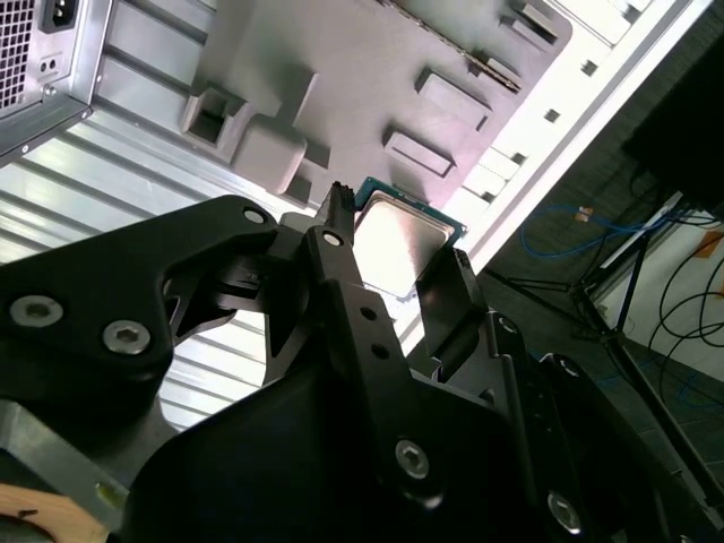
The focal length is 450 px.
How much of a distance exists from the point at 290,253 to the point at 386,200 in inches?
2.03

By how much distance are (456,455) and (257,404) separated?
0.118ft

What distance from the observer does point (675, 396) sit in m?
1.77

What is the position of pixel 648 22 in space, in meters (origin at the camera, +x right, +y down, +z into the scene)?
(0.201, -0.171, 0.308)

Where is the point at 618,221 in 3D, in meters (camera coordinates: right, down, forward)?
(0.798, -0.145, 1.379)

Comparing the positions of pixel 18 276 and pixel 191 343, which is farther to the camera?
pixel 191 343

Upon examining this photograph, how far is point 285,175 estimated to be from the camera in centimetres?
21.5

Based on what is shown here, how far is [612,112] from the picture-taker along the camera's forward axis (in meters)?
0.34

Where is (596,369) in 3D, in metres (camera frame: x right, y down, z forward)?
(0.926, 0.398, 1.745)

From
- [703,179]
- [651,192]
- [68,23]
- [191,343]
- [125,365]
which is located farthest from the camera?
[651,192]

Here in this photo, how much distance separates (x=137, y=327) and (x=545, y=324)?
1.70 m

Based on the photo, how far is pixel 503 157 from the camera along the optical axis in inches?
14.35

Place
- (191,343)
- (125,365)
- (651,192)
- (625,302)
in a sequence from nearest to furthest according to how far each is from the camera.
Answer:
(125,365) < (191,343) < (625,302) < (651,192)

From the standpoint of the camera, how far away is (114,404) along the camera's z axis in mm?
65

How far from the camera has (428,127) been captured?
342mm

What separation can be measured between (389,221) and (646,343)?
166.4cm

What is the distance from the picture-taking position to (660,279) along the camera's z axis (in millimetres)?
1335

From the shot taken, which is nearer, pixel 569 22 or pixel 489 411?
pixel 489 411

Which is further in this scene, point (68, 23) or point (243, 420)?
point (68, 23)

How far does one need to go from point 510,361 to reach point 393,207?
0.230ft

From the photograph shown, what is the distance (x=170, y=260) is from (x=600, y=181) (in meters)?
1.44

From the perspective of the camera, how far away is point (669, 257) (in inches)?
50.57

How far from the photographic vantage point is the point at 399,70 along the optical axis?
0.32 m
